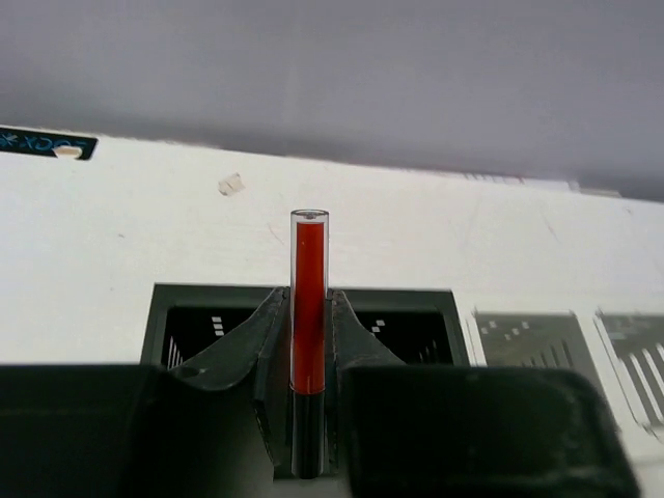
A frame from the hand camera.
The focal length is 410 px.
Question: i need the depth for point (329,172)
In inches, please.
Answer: 18.9 in.

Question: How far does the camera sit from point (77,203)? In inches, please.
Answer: It's roughly 16.0 in from the lens.

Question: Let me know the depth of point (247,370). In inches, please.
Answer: That's 3.0 in.

